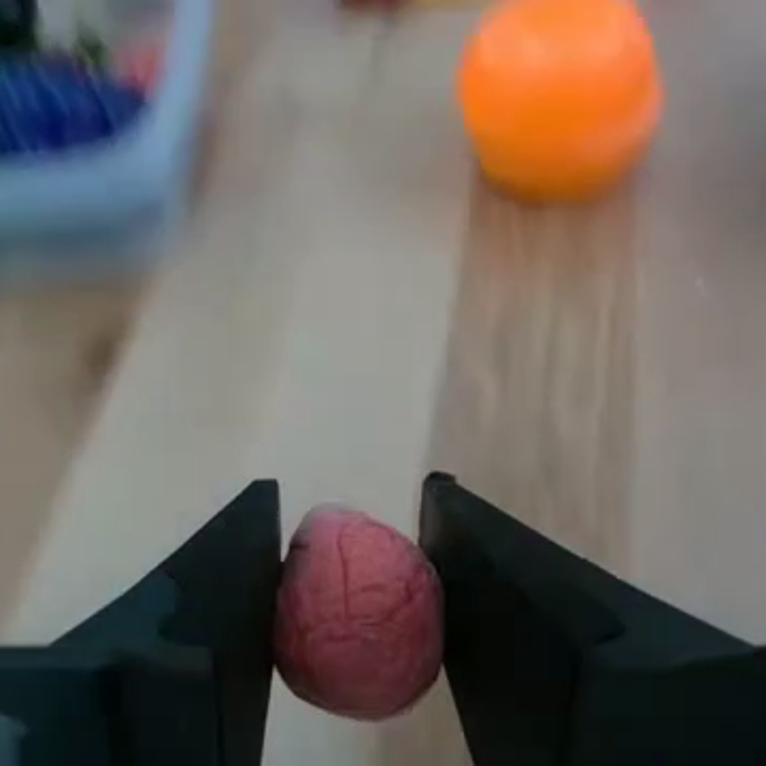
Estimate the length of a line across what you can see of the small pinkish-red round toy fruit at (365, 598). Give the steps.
Actual size ≈ 2.5 cm
Endpoints: (340, 716), (382, 523)
Size in pixels = sqrt((382 - 340)^2 + (716 - 523)^2) = 198 px
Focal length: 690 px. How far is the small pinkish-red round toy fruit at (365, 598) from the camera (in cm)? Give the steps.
Depth = focal length * actual size / size in pixels = 690 * 2.5 / 198 = 8.7 cm
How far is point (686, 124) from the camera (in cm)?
21.1
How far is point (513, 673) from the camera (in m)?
0.071
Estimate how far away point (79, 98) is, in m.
0.191
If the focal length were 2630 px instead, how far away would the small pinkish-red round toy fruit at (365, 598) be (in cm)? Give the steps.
Depth = focal length * actual size / size in pixels = 2630 * 2.5 / 198 = 33.2 cm
